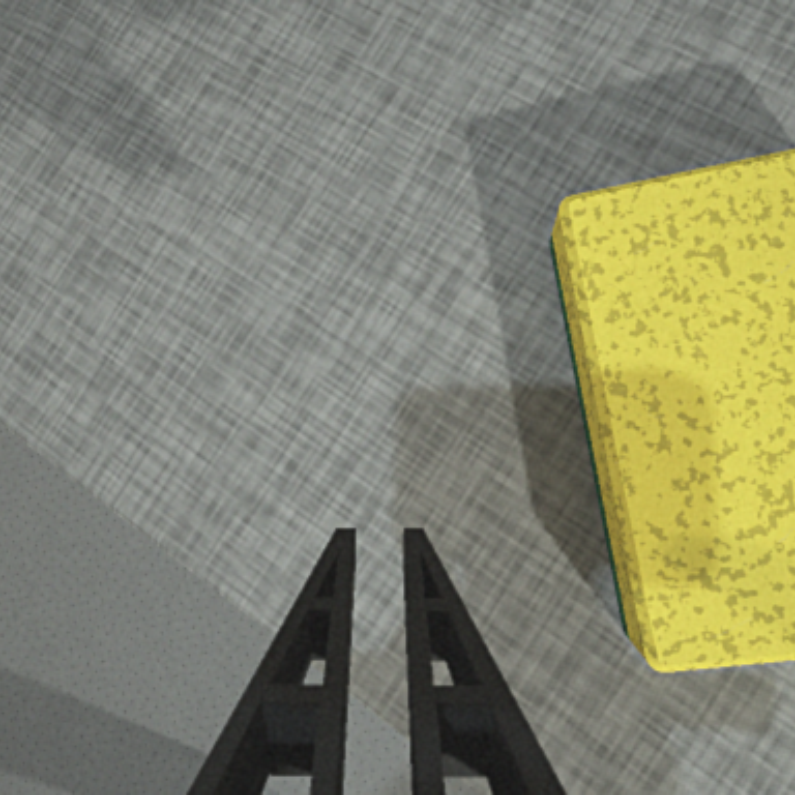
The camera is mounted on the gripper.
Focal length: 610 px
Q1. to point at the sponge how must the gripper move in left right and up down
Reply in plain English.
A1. 8.0 centimetres to the right and 0.5 centimetres up in the gripper frame.

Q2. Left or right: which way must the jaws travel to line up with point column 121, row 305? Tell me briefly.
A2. Left, I think.

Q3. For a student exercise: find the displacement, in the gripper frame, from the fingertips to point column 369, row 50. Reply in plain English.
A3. Estimate: 0.4 centimetres to the left, 8.2 centimetres up and 13.2 centimetres forward.

